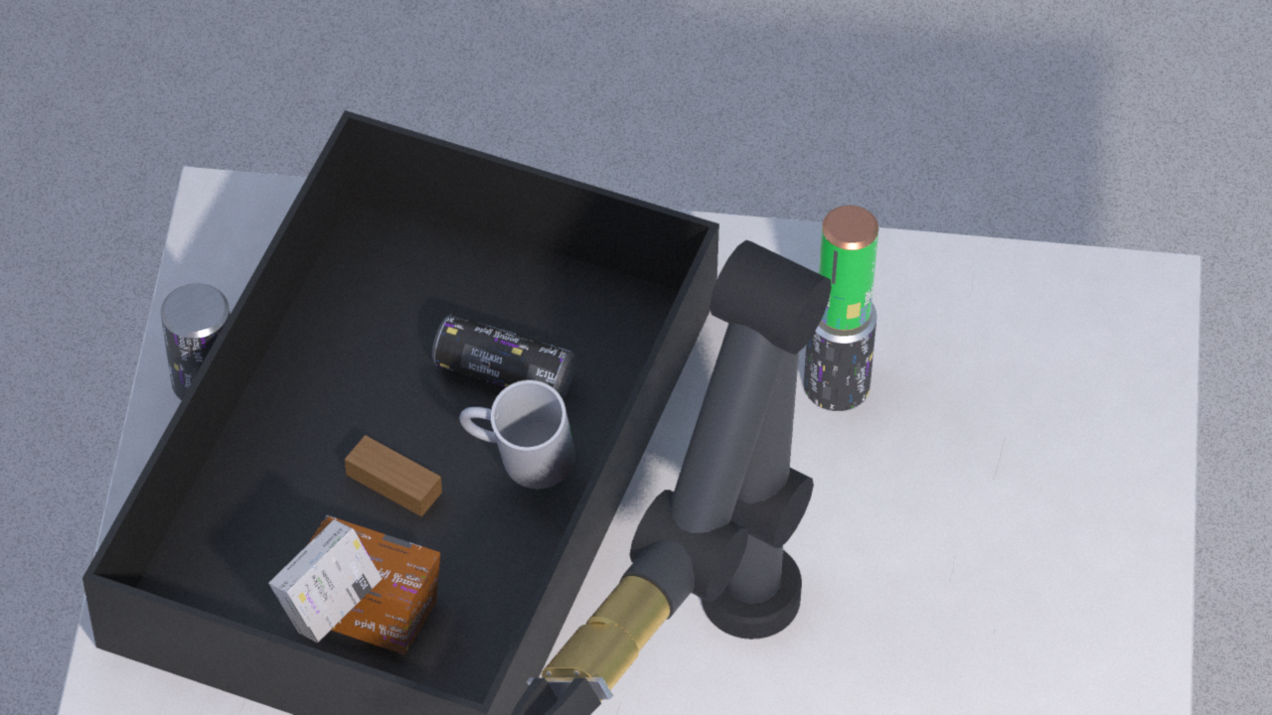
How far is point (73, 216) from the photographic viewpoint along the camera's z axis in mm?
4862

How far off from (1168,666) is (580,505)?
0.57 m

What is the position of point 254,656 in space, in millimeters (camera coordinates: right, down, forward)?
(-348, 273, 3481)

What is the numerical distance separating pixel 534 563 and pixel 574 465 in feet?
0.40

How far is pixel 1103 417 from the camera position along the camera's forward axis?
3.75 m

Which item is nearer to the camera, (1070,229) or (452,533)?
(452,533)

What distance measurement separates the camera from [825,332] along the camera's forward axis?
12.001 ft

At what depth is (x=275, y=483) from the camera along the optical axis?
3.69 metres

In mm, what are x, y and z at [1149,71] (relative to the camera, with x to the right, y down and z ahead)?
(676, -377, 5022)

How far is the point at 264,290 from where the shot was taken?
372.4cm

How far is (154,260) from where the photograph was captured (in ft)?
15.82

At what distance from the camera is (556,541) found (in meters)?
3.65

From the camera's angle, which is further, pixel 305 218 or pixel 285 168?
pixel 285 168

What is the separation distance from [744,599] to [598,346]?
1.160 feet

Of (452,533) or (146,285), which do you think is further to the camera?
(146,285)

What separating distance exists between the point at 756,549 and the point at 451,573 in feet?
1.03

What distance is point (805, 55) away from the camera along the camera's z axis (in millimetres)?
5034
